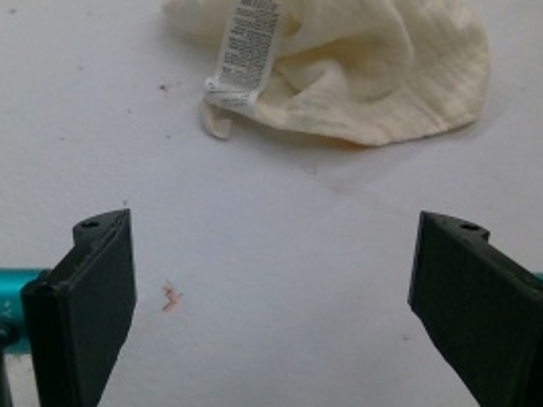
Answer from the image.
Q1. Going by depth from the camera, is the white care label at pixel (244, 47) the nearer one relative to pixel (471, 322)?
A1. no

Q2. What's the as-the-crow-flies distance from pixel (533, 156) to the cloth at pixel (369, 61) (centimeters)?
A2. around 9.5 cm

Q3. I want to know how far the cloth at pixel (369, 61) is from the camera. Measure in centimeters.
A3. around 23.3 cm

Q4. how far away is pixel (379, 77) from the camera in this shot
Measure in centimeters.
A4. around 23.7 cm

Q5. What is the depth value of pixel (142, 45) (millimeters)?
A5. around 284 mm

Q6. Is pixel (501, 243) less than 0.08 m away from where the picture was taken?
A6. no

